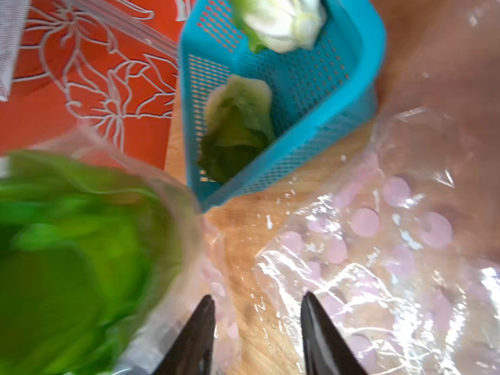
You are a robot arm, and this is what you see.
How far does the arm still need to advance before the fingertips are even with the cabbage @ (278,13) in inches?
About 9.8 in.

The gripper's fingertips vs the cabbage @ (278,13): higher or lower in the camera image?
Lower.

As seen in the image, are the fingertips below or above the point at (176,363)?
Above.

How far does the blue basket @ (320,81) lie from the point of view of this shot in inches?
About 11.4 in.

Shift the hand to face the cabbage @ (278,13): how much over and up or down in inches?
Right: 0.8 in; up: 5.2 in.

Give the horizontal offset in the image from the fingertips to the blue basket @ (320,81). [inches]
Right: 3.0 in.

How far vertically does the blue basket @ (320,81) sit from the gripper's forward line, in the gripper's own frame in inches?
Up: 2.6 in.

